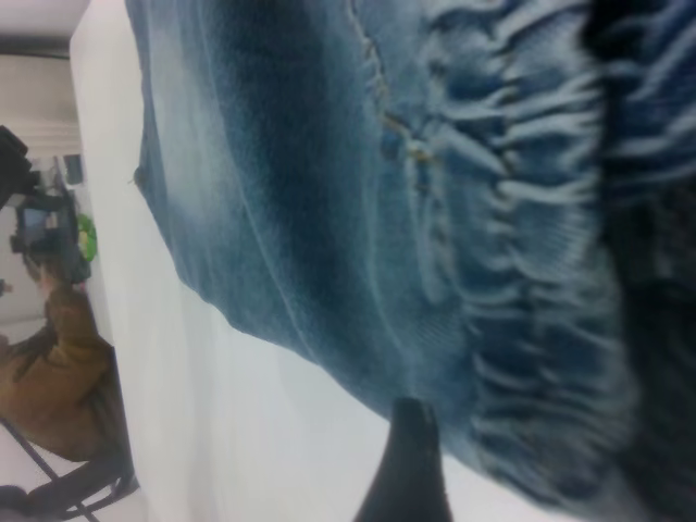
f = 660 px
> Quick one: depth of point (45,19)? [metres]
0.82
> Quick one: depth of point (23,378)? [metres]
1.87
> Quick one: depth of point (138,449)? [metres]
0.84
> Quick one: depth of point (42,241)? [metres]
2.29
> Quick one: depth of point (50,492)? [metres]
2.08
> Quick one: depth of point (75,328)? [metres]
1.87
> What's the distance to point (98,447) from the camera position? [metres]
2.05
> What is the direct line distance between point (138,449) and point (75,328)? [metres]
1.15
